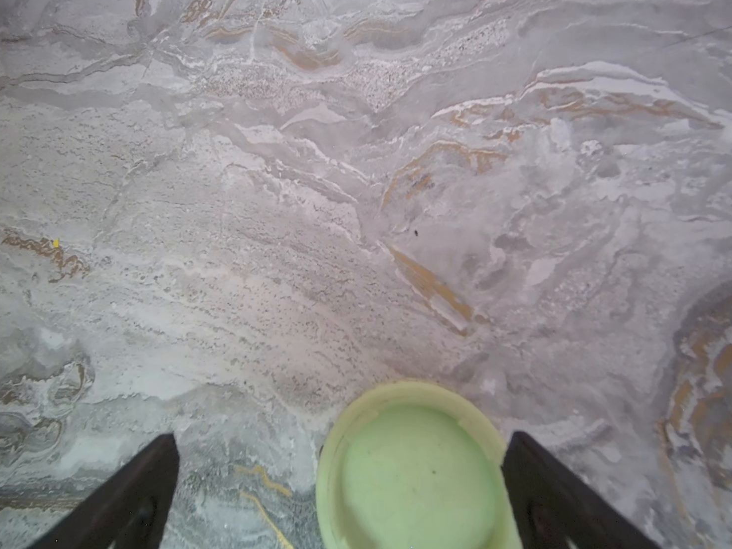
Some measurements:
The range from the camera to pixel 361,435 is 142 millimetres.
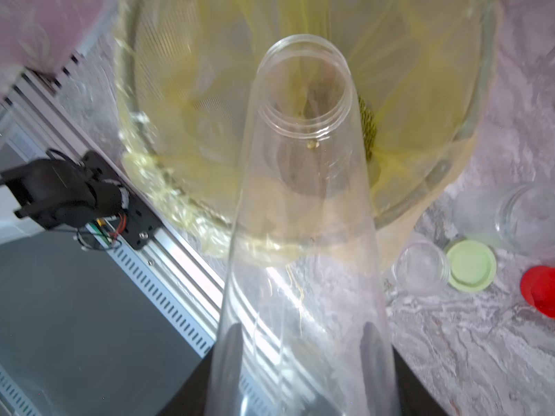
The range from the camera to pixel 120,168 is 484 millimetres.
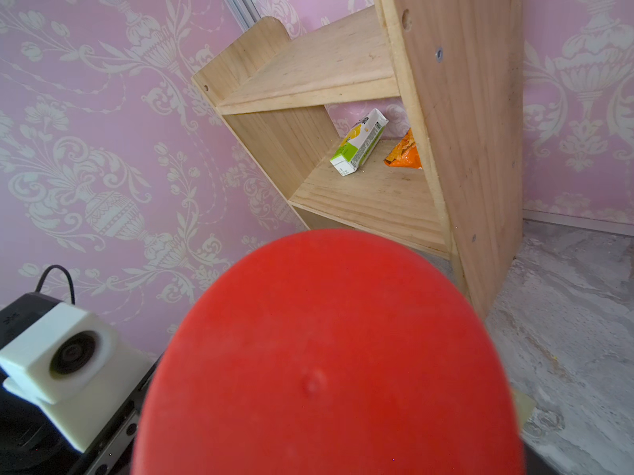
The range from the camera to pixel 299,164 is 595 millimetres.
